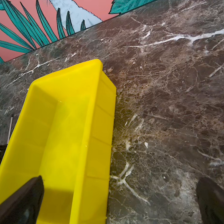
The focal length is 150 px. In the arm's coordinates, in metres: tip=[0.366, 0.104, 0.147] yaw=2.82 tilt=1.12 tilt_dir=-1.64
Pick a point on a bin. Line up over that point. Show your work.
Bin: at (67, 121)
Where the gripper would land: (166, 196)
Error right in the image ≈ -0.180 m
Error up in the image ≈ 0.132 m
Image right, in the arm's axes = (cos(yaw), sin(yaw)) = (cos(2.82), sin(2.82)) = (-0.949, 0.316)
Image up, in the arm's axes = (-sin(yaw), cos(yaw)) = (-0.316, -0.949)
Move = error right × image right + error up × image up = -0.180 × (-0.949, 0.316) + 0.132 × (-0.316, -0.949) = (0.129, -0.182) m
Target = tip + move = (0.366, 0.104) + (0.129, -0.182) = (0.495, -0.078) m
Distance to move = √(0.129² + (-0.182)²) = 0.223 m
Lined up to begin with (within 0.02 m)? 0.223 ≥ 0.02, so no
